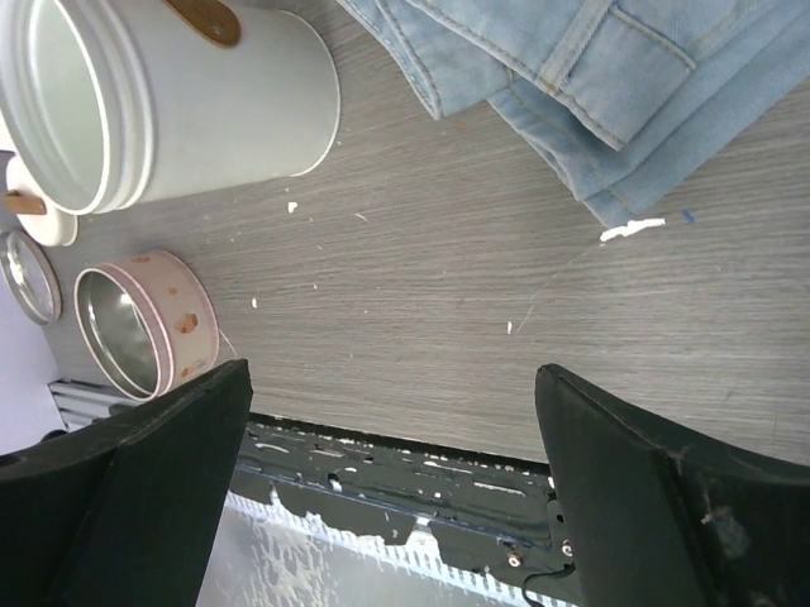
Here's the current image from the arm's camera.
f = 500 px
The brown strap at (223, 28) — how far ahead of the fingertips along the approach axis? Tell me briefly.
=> The approach-axis offset between the TCP and the brown strap at (223, 28) is 18.2 centimeters.
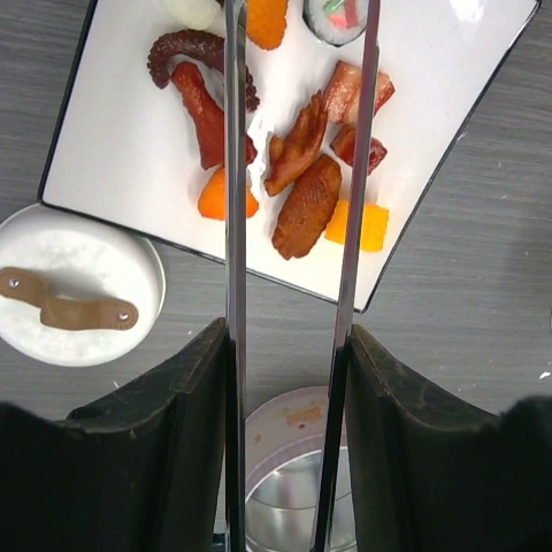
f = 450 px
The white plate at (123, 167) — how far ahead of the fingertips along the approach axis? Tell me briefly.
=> The approach-axis offset between the TCP and the white plate at (123, 167) is 12.5 centimeters.
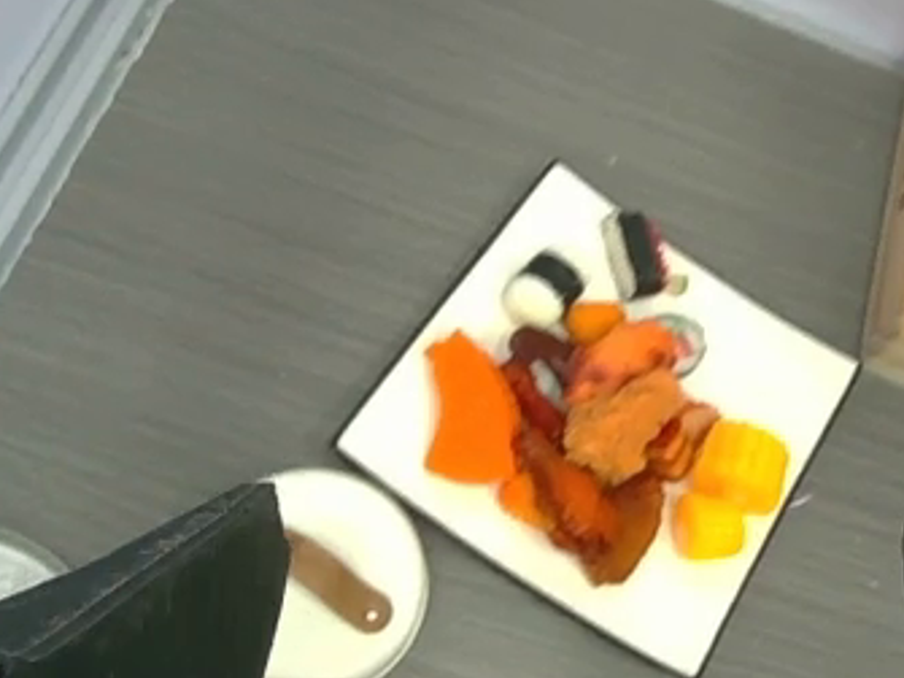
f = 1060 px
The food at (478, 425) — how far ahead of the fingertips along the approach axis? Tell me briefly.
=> The approach-axis offset between the TCP and the food at (478, 425) is 24.0 centimeters.
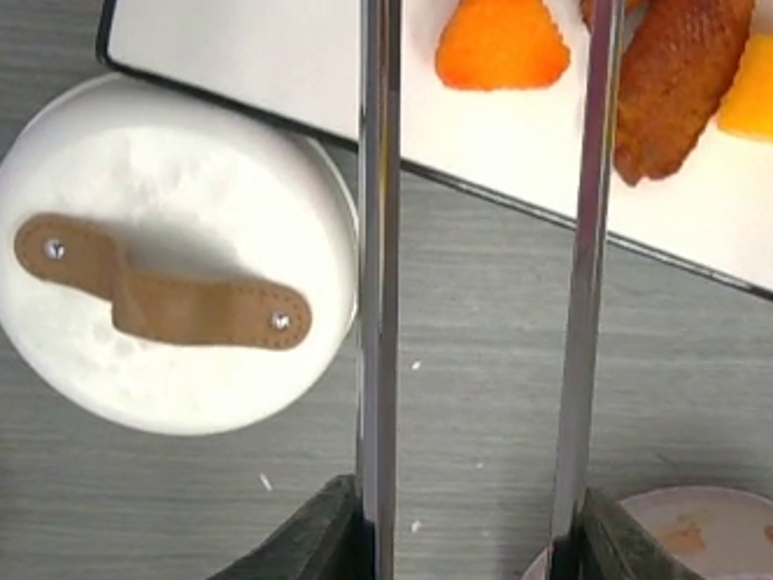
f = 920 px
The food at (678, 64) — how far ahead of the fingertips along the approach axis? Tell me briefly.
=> The approach-axis offset between the TCP and the food at (678, 64) is 14.0 centimeters.
